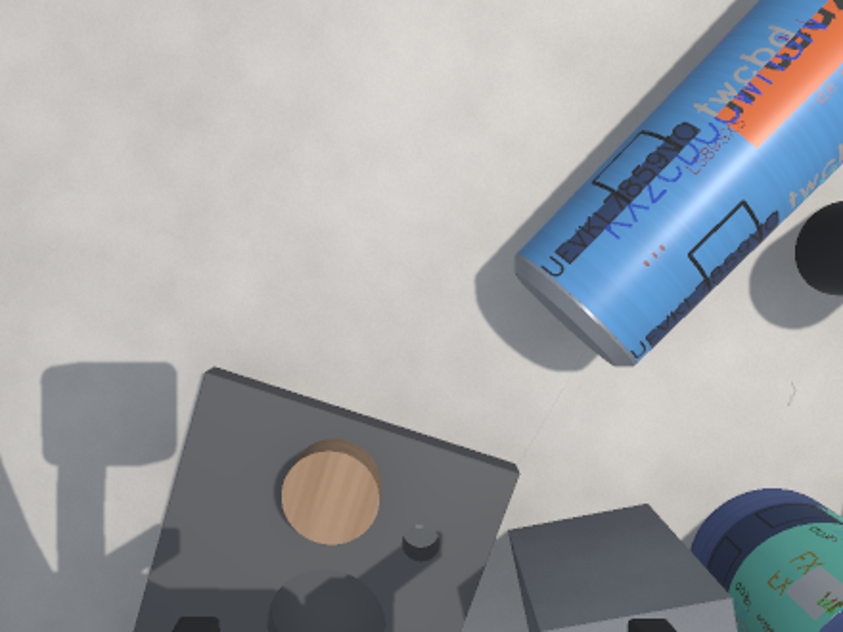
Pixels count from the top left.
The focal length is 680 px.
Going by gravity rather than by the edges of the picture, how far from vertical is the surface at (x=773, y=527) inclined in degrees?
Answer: 0
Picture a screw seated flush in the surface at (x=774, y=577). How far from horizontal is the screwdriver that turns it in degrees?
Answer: 0
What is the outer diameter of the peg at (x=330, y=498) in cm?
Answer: 3.5
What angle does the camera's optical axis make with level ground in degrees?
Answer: 84
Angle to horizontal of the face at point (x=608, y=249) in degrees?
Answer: 24
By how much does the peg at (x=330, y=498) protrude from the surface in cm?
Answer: 1.5
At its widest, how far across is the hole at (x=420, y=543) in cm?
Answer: 1.5
